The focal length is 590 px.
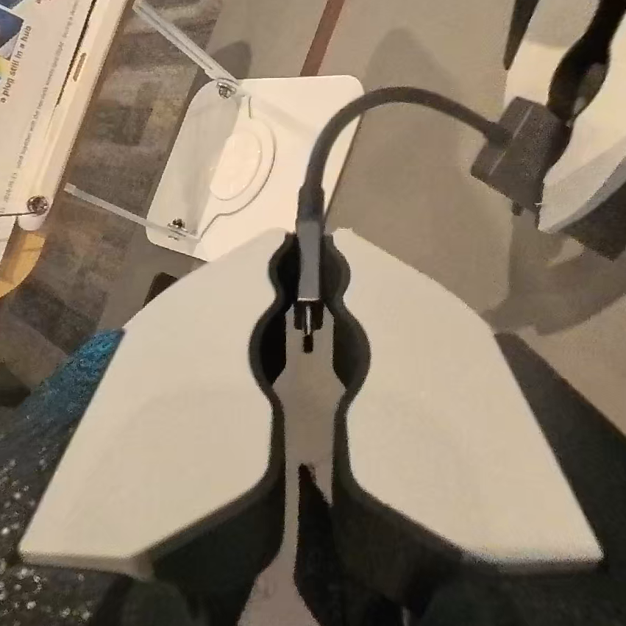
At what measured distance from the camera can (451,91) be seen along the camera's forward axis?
0.38 m

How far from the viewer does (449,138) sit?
1.235 ft

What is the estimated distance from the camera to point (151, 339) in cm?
9.4

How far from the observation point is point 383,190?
1.316 ft

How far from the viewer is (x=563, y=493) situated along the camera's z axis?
0.238 feet

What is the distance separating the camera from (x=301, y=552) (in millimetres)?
384

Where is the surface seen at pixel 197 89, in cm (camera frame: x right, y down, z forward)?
(-11.8, -23.0, 58.4)

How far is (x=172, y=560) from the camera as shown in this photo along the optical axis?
0.217 feet

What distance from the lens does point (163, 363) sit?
0.09m

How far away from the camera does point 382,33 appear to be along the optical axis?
43.4 centimetres
